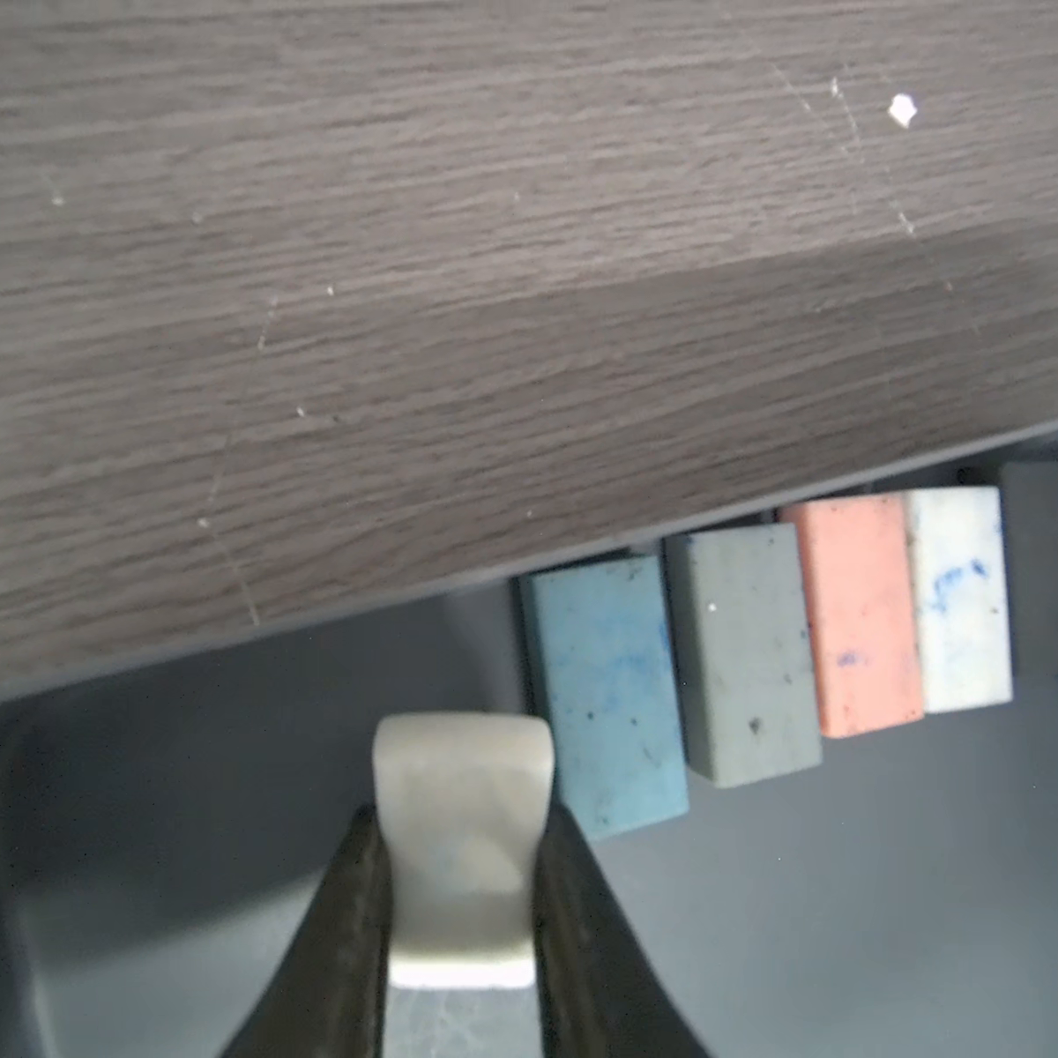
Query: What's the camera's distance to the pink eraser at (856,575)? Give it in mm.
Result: 118 mm
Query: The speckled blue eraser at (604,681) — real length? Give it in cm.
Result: 4.5 cm
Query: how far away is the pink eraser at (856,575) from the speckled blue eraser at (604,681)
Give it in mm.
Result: 58 mm
